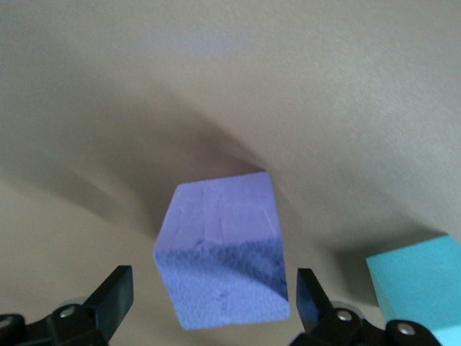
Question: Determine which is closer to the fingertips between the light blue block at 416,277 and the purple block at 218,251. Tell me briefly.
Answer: the purple block

